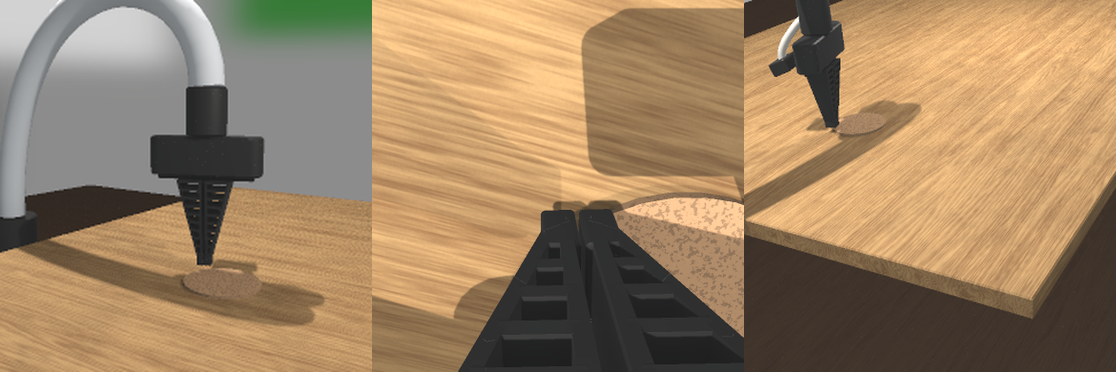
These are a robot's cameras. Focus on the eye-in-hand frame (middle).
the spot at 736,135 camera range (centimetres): 13
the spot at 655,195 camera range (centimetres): 13
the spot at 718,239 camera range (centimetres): 13
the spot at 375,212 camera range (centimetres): 13
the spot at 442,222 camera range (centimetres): 13
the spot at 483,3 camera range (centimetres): 11
